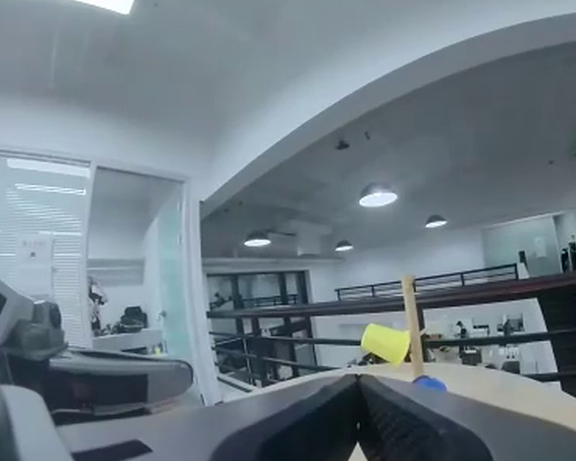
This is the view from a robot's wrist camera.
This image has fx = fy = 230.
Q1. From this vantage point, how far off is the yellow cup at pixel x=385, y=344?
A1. 0.4 m

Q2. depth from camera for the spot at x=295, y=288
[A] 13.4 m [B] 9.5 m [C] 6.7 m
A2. C

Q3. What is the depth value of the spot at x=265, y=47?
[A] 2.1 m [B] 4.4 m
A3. A

